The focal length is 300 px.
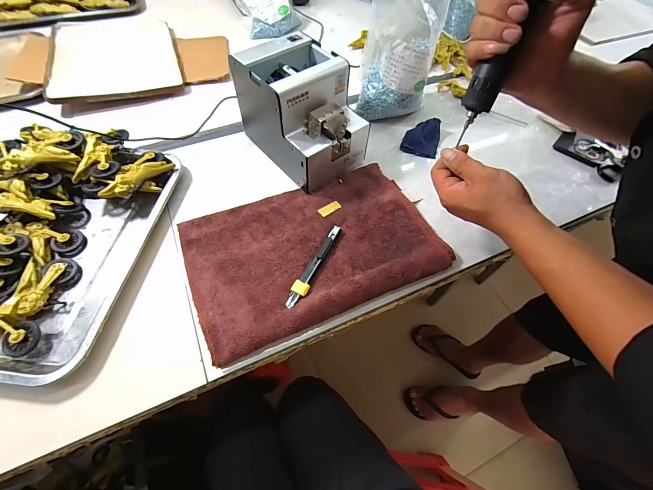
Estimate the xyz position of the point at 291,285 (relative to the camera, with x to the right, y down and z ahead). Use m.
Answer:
(-0.045, 0.052, 0.390)

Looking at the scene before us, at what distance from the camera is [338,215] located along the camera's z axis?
45.4 centimetres

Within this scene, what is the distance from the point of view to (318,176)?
46.8 centimetres

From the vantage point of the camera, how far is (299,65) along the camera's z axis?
471mm

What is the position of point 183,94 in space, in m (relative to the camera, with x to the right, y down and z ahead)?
(-0.292, -0.308, 0.618)

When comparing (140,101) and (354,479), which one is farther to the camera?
(140,101)

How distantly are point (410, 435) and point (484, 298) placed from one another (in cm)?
63.6

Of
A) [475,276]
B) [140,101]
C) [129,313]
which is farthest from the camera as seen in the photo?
[475,276]

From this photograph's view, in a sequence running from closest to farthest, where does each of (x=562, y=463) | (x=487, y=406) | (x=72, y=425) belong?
(x=72, y=425)
(x=487, y=406)
(x=562, y=463)

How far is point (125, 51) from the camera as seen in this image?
0.660 meters

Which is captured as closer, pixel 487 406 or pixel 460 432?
pixel 487 406

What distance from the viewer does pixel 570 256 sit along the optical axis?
287 mm

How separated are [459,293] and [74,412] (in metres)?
1.342

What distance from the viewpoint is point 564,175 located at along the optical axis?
521 millimetres

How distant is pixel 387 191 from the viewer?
0.482m

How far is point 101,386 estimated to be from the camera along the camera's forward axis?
0.338 meters

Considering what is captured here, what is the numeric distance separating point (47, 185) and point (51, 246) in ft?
0.307

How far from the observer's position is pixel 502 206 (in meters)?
0.329

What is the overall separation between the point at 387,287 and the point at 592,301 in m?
0.199

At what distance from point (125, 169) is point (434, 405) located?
1.058m

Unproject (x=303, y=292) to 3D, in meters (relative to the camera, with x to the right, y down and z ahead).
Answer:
(-0.029, 0.060, 0.382)

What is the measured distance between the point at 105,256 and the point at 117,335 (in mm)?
122

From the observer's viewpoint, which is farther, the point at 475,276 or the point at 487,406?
the point at 475,276
